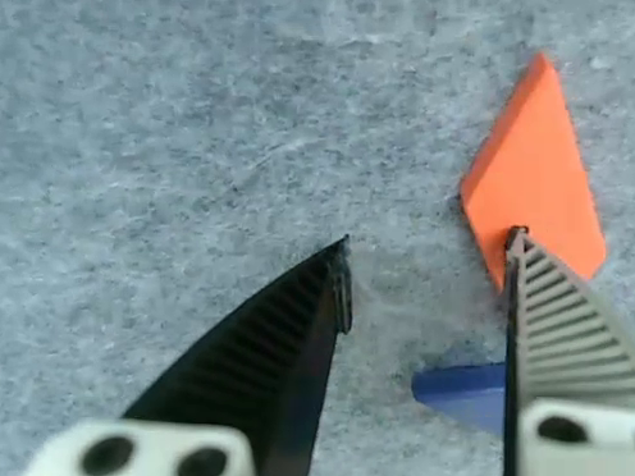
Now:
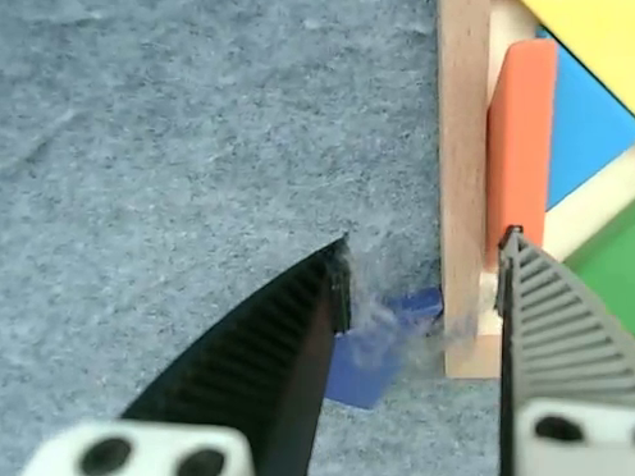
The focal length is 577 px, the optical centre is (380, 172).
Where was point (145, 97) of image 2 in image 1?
[384, 131]
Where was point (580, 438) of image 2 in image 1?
on the gripper
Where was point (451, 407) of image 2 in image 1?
hidden
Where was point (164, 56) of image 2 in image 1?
[421, 89]
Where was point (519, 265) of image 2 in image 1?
on the gripper
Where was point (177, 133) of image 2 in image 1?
[408, 171]
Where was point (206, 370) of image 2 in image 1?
on the gripper
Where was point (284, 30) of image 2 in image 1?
[568, 69]
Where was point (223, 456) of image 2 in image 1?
on the gripper
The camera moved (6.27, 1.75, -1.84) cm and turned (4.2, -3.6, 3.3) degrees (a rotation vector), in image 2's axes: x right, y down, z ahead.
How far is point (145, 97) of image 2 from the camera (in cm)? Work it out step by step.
In image 1: (384, 131)
Lens distortion: small
Without the rotation = (384, 131) rotated by (-4.2, 3.6, -3.3) degrees = (419, 172)
Shift in x = 419 − 145 = 274 px
Pixels from centre = 419 − 380 = 39 px
Depth = (focal length × move right − pixels from centre × move ahead) ÷ shift = (577 × 6.27 − 39 × (-1.84)) ÷ 274 = (3617.79 − (-71.76)) ÷ 274 = 3689.55 ÷ 274 = 13.5 cm
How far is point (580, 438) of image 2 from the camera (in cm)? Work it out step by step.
In image 1: it moves with the camera, so can't triangulate
Estimated depth ≈ 7.4 cm
